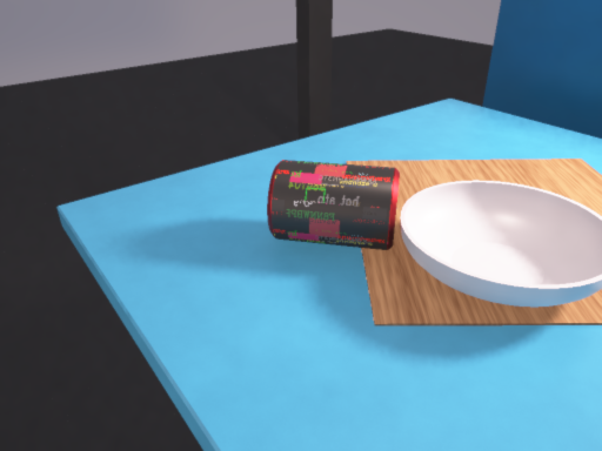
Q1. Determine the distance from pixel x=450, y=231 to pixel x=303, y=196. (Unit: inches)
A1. 5.7

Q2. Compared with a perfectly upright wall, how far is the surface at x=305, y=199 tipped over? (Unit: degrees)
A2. 31

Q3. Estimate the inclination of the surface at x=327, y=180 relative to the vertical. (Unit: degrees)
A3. 61

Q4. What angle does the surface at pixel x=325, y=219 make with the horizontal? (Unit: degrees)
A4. 83

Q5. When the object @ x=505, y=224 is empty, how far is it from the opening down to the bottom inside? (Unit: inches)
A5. 1.6

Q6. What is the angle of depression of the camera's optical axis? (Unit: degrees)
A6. 30

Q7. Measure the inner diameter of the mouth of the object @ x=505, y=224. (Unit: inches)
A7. 6.3

